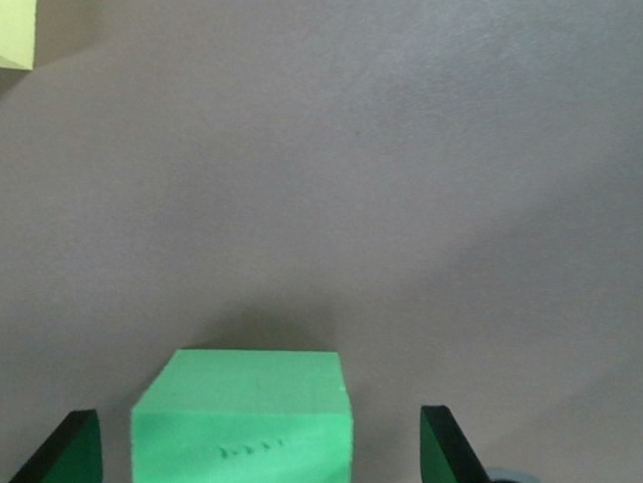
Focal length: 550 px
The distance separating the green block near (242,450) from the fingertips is 1.4cm.
